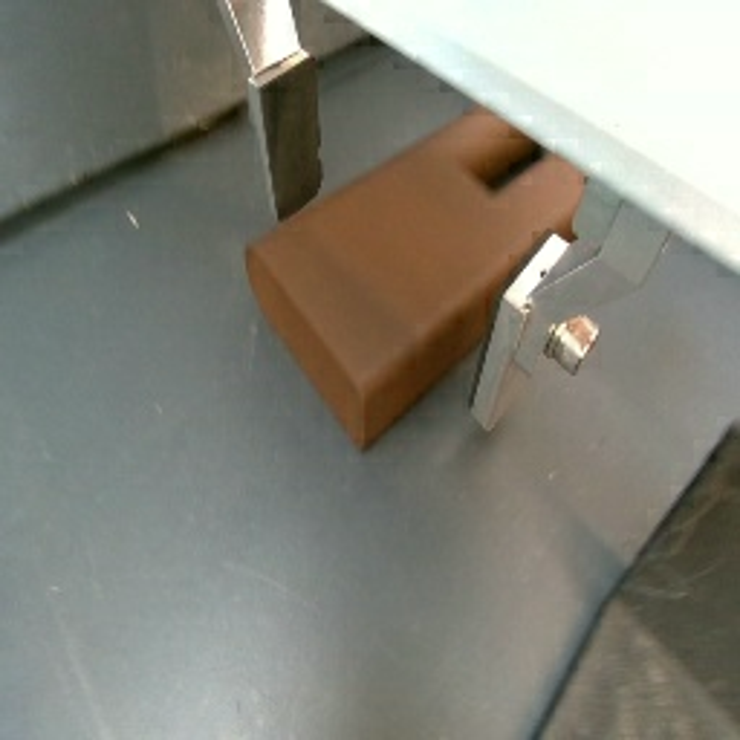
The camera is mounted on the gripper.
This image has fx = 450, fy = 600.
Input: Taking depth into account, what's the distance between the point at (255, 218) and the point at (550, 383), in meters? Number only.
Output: 0.121
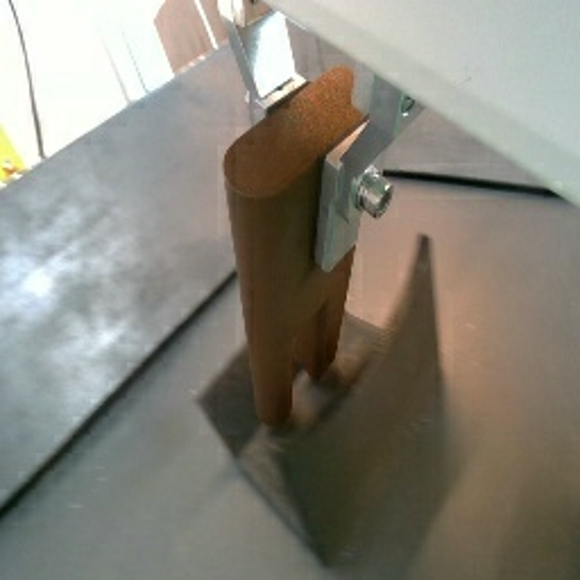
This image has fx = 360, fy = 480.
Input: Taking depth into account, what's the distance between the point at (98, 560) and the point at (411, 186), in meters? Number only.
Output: 0.372
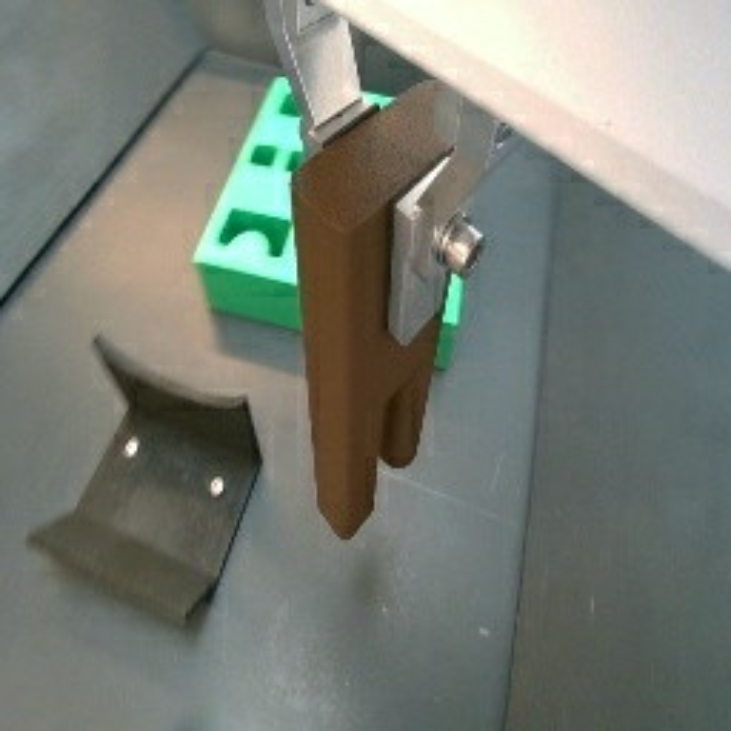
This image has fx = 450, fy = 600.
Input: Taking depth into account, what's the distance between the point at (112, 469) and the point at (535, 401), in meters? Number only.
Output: 0.353
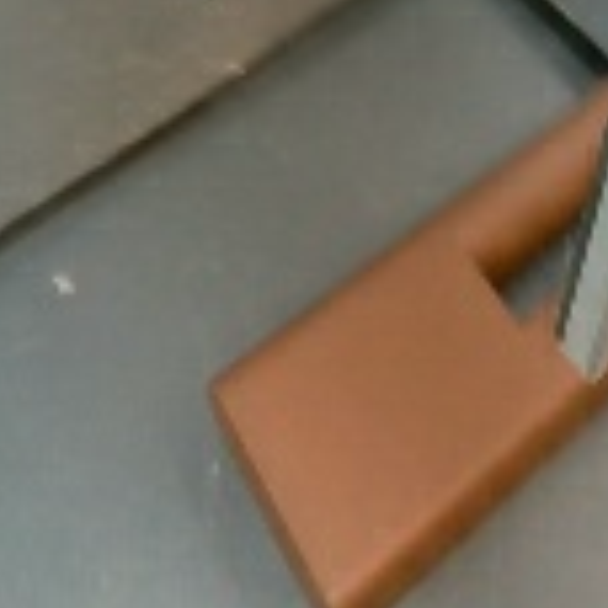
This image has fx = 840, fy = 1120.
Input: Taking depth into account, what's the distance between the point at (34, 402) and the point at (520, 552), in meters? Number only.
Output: 0.141
